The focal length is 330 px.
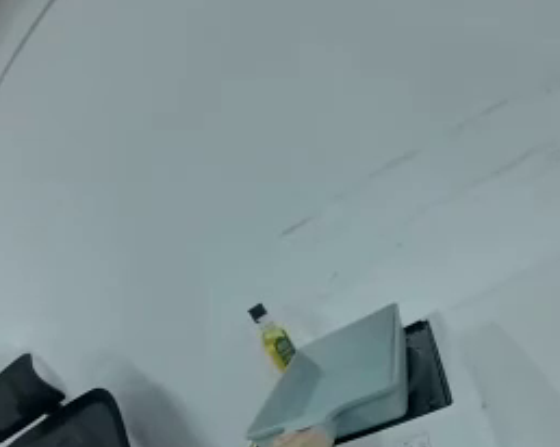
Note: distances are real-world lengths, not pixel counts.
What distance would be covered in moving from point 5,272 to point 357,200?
4.518 feet

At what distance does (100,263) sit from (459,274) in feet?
3.12

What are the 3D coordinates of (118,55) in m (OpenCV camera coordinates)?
(-0.439, -0.484, 0.861)

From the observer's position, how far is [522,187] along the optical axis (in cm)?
55.1

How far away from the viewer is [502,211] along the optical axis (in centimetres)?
56.4

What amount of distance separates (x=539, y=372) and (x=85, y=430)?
1110 mm

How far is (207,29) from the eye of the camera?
30.21 inches

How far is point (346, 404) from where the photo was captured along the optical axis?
0.729ft

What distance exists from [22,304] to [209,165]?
3.328 feet

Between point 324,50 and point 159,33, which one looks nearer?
point 324,50

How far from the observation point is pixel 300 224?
0.70 metres

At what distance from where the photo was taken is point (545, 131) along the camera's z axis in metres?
0.53

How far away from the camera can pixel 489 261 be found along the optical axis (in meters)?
0.57

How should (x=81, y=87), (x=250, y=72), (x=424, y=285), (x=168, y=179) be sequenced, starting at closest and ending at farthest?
(x=424, y=285) < (x=250, y=72) < (x=168, y=179) < (x=81, y=87)

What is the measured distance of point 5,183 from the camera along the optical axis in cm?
107.6

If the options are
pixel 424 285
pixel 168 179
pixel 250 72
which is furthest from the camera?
pixel 168 179

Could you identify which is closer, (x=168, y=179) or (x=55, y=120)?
(x=168, y=179)

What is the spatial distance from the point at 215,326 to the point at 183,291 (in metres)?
0.12

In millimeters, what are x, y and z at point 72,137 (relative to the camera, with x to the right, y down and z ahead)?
(-621, -287, 931)

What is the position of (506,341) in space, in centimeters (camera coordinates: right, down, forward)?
(30.9, 14.4, 36.3)

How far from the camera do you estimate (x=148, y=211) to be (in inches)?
33.12

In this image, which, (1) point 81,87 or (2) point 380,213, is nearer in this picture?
(2) point 380,213

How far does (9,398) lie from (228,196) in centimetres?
90.4
